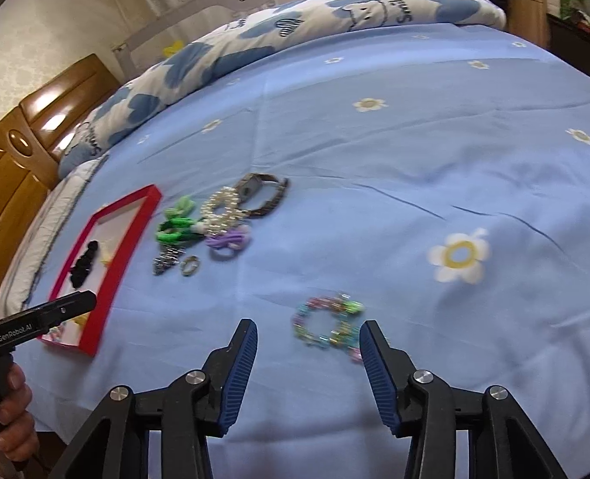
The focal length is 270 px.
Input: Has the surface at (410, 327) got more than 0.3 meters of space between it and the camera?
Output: Nope
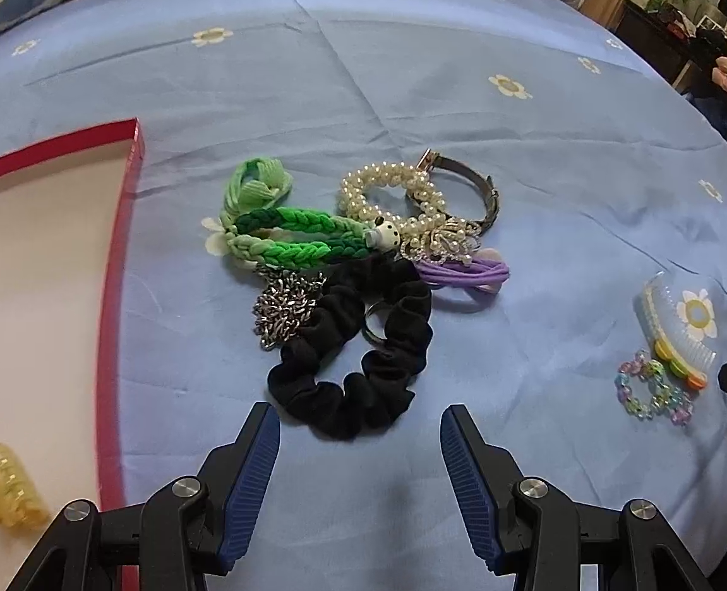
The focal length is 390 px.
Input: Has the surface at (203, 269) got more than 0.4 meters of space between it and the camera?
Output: Nope
